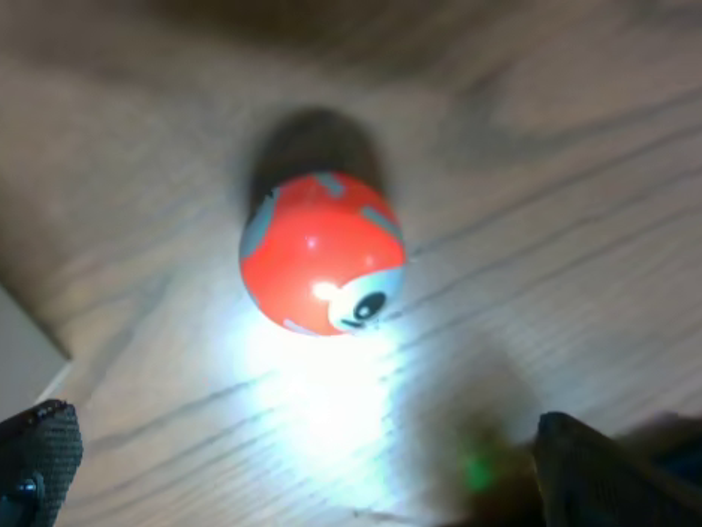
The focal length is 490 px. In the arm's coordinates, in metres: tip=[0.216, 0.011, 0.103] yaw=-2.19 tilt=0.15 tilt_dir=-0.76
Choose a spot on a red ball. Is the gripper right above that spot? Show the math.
Red ball: pixel (322, 250)
Where the gripper would land: (298, 313)
Gap right in the image ≈ 0.007 m
Gap up in the image ≈ 0.022 m
Image right, in the arm's axes = (cos(yaw), sin(yaw)) = (cos(-2.19), sin(-2.19)) = (-0.580, -0.814)
Image up, in the arm's axes = (-sin(yaw), cos(yaw)) = (0.814, -0.580)
Move = gap right × image right + gap up × image up = 0.007 × (-0.580, -0.814) + 0.022 × (0.814, -0.580) = (0.014, -0.018) m
New position = tip + move = (0.216, 0.011) + (0.014, -0.018) = (0.230, -0.007) m
Distance to move = √(0.014² + (-0.018)²) = 0.023 m
Lined up (within 0.02 m)? 0.023 ≥ 0.02, so no
